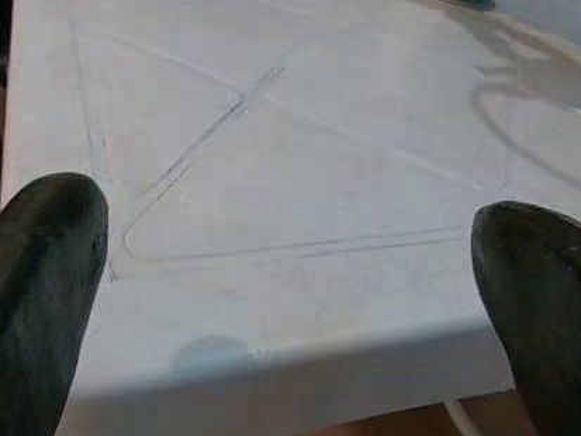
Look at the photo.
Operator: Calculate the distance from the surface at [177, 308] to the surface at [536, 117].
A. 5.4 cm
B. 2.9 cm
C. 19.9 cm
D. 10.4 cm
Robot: C
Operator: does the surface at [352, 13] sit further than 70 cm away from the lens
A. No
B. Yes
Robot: A
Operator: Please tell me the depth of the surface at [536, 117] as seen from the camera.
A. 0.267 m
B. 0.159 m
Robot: A
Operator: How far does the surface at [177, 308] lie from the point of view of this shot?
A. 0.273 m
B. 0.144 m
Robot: B
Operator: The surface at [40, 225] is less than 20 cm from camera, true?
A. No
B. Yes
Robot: B
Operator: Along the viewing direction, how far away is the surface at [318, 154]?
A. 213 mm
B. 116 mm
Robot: A
